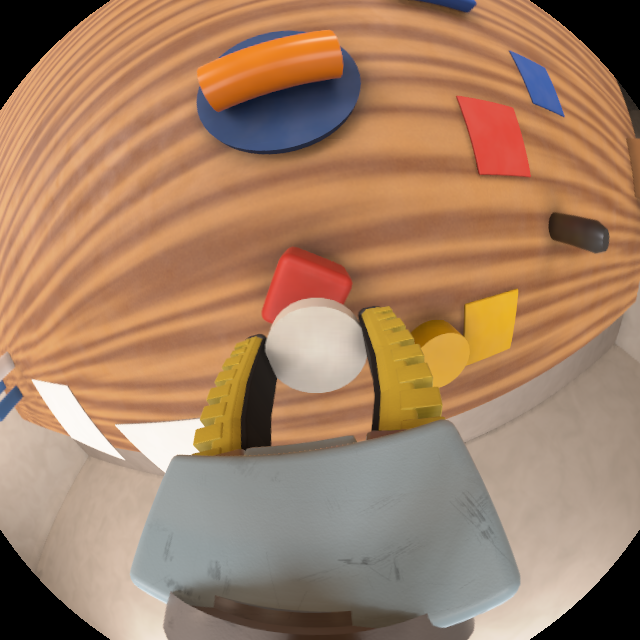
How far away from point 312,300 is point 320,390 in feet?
0.192

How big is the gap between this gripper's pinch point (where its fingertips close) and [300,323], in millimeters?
22

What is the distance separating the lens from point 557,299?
0.241m

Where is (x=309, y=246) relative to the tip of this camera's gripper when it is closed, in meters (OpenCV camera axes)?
(-0.008, -0.087, 0.075)

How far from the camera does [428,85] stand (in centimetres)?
13.3

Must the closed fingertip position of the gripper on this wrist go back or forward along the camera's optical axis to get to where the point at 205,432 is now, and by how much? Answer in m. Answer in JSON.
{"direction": "back", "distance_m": 0.068}

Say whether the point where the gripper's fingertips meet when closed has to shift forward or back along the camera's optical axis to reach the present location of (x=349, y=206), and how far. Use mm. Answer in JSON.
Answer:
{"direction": "forward", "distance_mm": 59}

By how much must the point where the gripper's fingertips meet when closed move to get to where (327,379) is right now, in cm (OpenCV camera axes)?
(0.7, 2.2, 0.1)

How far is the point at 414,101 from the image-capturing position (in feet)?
0.477

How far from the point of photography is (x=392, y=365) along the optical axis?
8.2 cm

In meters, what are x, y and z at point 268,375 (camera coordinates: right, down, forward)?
(-0.029, 0.031, 0.125)

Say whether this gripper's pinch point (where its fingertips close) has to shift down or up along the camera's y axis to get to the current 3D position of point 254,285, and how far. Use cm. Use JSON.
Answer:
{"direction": "up", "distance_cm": 5.1}

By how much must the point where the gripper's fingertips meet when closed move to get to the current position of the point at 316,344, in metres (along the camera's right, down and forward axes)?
(0.000, -0.002, -0.010)

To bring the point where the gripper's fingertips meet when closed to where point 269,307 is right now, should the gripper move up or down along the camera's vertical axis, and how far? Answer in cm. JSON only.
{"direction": "up", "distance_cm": 2.6}

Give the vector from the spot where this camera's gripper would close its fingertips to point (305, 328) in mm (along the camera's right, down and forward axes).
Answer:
(-5, -11, -14)

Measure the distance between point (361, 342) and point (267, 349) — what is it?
54mm

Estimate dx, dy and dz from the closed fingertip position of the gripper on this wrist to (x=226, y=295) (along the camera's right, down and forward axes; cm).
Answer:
(-9.9, -4.2, 9.5)

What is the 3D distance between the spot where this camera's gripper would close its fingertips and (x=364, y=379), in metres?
0.170

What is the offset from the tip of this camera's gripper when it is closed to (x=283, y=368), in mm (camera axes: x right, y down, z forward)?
(-20, 14, -4)

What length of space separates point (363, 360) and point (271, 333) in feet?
0.185
